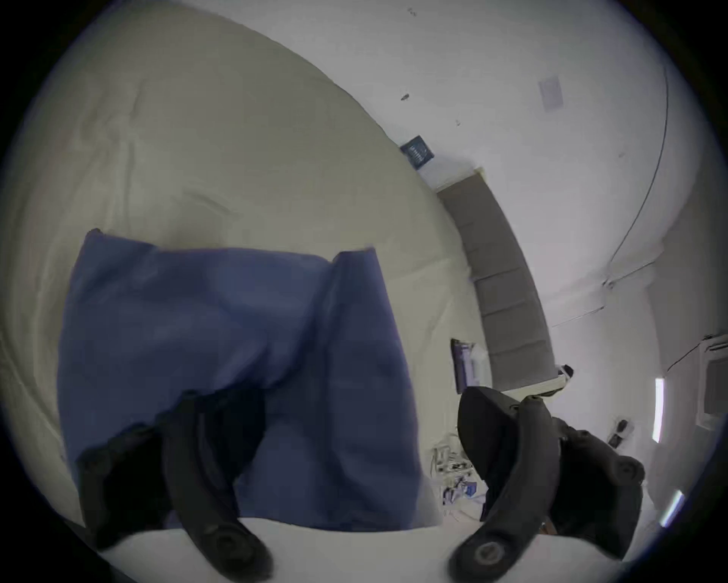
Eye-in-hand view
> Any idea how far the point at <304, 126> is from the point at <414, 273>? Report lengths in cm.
35.4
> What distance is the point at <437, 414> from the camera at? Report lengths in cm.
37.9
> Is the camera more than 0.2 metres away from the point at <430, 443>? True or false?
true
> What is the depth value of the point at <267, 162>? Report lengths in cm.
19.8
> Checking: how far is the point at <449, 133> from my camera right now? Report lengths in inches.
34.2
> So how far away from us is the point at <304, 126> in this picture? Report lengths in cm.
27.7
